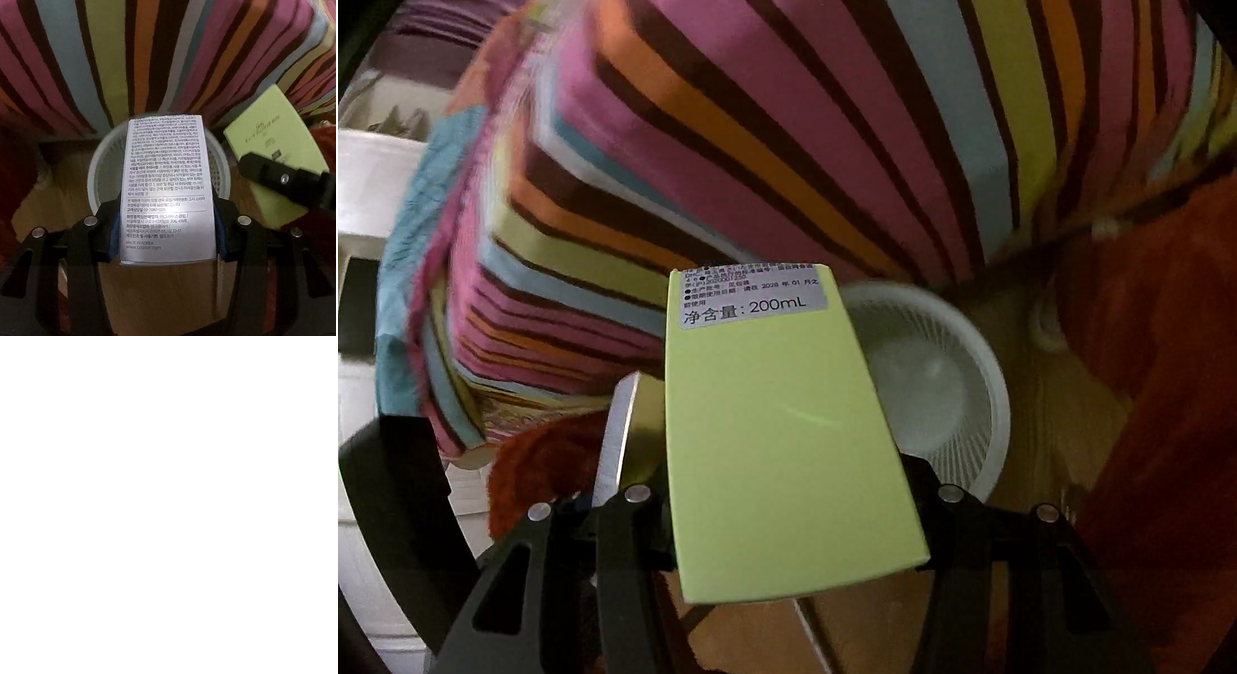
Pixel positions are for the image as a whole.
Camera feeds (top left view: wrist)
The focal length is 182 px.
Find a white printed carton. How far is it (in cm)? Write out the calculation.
Pixel: (167, 188)
Endpoints: (121, 192), (211, 187)
Size in the image = √((211 - 121)² + (192 - 187)²) = 90 px
True size ≈ 4.6 cm
Depth = focal length × true size / size in the image = 182 × 4.6 / 90 = 9.3 cm
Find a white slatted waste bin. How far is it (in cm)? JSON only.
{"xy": [99, 170], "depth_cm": 28.5}
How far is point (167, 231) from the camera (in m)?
0.08
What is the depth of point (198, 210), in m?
0.08
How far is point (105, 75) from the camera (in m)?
0.18
